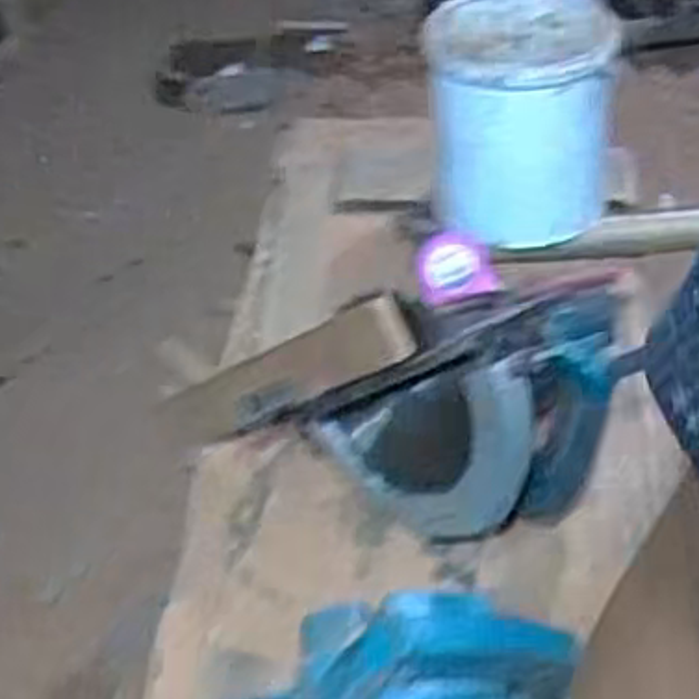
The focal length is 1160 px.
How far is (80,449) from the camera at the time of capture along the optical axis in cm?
241.6

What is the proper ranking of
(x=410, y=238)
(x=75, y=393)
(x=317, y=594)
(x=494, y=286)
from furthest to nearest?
(x=75, y=393)
(x=410, y=238)
(x=494, y=286)
(x=317, y=594)

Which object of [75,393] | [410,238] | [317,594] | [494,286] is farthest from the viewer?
[75,393]

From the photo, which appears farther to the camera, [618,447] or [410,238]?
[410,238]

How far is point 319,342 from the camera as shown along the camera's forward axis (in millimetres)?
858

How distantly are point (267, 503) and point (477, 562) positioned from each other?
180 mm

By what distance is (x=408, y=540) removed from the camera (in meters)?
0.93

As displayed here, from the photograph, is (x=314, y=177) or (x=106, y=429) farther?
(x=106, y=429)

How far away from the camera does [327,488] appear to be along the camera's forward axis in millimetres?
966

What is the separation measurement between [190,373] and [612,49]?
4.459 ft

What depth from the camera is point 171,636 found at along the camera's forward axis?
907 millimetres

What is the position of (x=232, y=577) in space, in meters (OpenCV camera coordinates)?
(-0.092, 0.180, 0.928)

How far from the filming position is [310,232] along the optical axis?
1244 millimetres

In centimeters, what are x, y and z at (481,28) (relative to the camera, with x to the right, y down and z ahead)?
(12.9, -31.4, 112.6)

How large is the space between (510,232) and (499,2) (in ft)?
0.74

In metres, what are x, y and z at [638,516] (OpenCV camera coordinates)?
(0.230, 0.133, 0.913)

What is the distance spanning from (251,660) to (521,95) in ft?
1.74

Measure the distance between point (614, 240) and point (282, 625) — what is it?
1.649ft

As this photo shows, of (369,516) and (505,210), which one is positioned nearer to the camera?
(369,516)

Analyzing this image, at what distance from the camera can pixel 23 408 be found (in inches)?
95.00

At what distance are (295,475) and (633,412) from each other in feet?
0.95

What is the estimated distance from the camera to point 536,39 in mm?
1135

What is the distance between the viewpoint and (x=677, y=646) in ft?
1.26
